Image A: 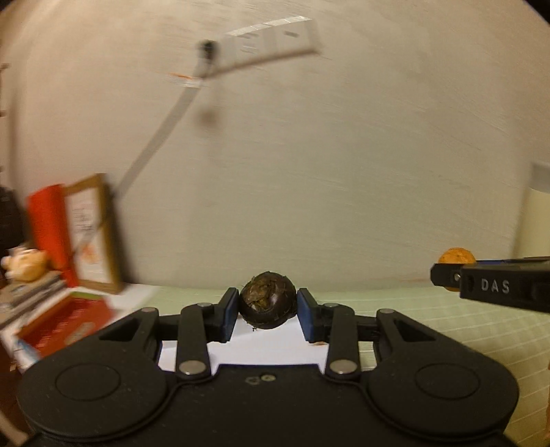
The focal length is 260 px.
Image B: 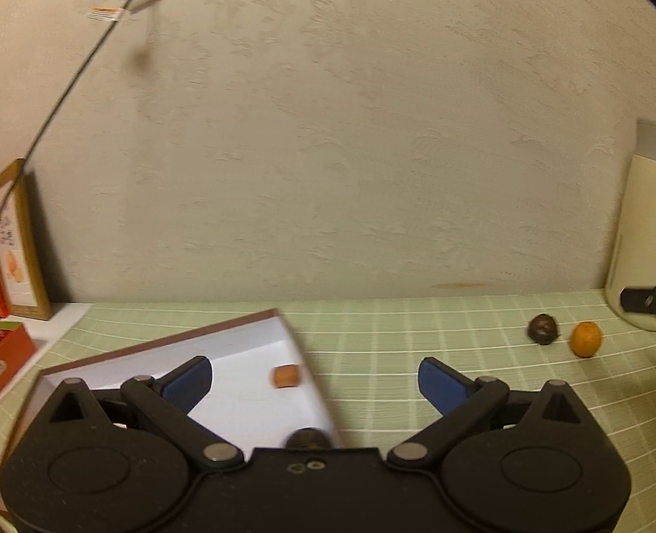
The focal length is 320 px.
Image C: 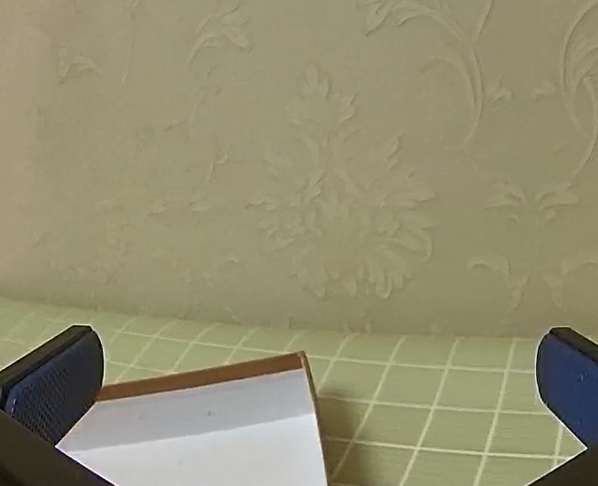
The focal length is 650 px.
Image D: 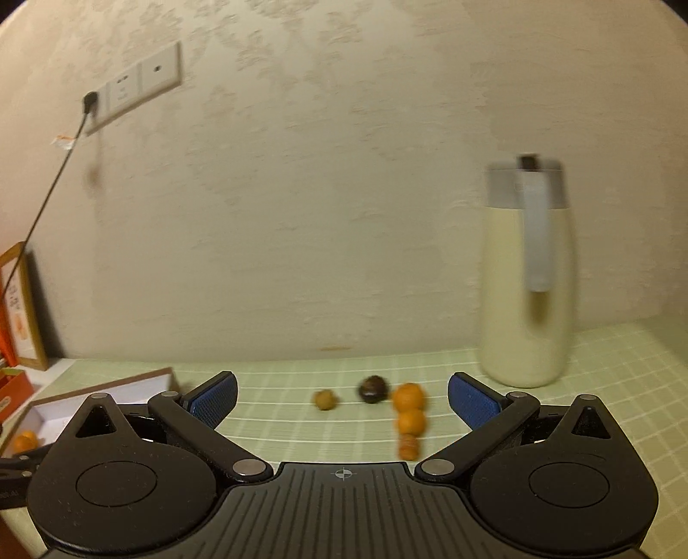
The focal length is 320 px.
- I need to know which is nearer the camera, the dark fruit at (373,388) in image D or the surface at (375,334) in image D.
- The dark fruit at (373,388) in image D.
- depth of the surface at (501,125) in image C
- 38 centimetres.
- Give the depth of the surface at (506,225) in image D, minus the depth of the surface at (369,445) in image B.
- 8 centimetres.
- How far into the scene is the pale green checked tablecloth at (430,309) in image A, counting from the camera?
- 38 centimetres.
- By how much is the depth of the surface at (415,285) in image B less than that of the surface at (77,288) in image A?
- 26 centimetres.
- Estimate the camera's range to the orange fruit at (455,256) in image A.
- 18 centimetres.
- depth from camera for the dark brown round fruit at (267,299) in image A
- 13 centimetres.
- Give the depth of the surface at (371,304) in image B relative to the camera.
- 41 centimetres.
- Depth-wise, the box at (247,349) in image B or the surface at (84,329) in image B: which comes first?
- The box at (247,349) in image B.
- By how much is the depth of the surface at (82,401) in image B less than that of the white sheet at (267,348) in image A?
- 31 centimetres.
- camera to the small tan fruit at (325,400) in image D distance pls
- 37 centimetres.
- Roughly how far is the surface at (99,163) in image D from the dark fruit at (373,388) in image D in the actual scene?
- 62 centimetres.
